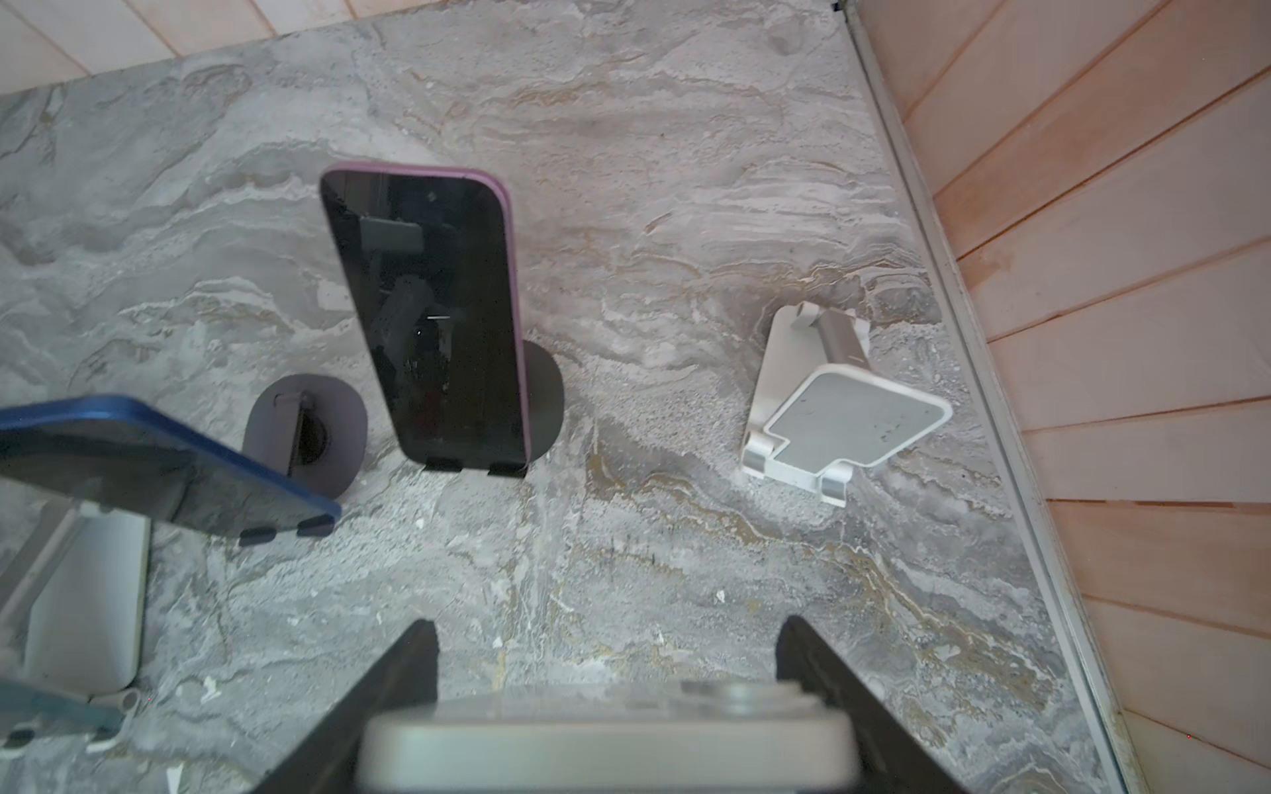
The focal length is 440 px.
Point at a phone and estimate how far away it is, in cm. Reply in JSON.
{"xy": [421, 224], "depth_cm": 16.7}
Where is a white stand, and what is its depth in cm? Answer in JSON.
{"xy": [836, 417], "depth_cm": 22.9}
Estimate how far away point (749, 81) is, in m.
0.343
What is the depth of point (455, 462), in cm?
24.5
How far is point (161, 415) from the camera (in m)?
0.159
